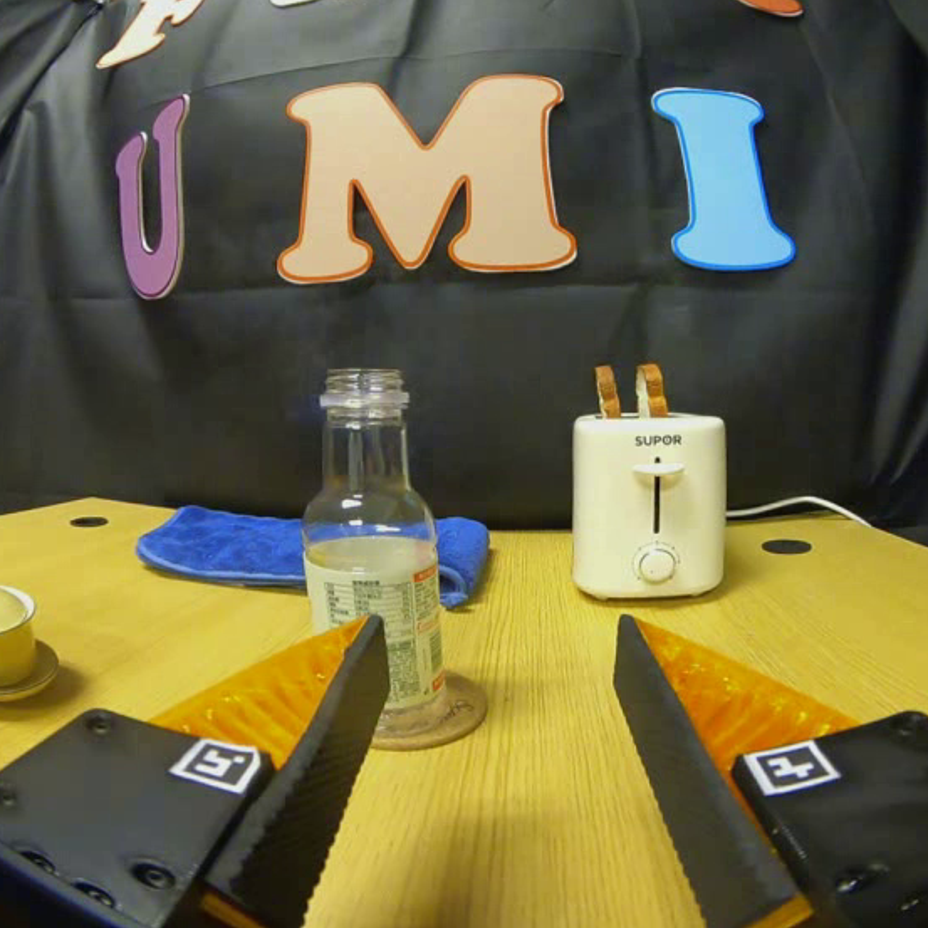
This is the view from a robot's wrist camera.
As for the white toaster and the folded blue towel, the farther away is the folded blue towel.
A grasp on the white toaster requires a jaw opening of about 0.12 m.
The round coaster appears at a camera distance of 0.24 m.
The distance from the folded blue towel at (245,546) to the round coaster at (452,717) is 0.34 m.
